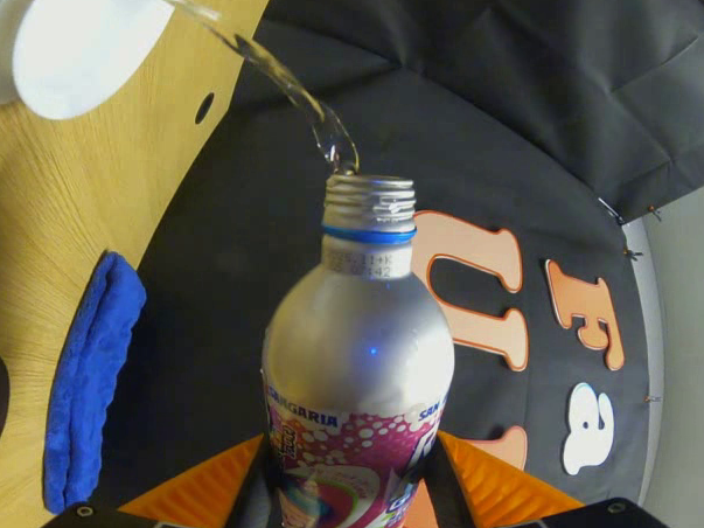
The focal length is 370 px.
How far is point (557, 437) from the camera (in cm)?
59.1
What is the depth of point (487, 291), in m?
0.657
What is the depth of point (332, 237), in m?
0.098
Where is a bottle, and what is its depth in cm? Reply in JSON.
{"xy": [356, 352], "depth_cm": 9.0}
